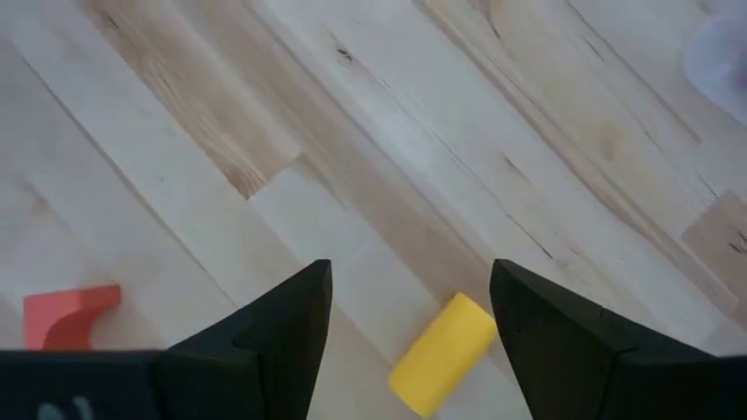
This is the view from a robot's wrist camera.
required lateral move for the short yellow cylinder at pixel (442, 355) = Right.
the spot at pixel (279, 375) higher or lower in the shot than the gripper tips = Lower.
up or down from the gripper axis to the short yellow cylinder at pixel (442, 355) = Down.
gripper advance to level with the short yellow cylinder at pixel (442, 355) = 2.3 in.
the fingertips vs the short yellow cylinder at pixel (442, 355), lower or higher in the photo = Higher.
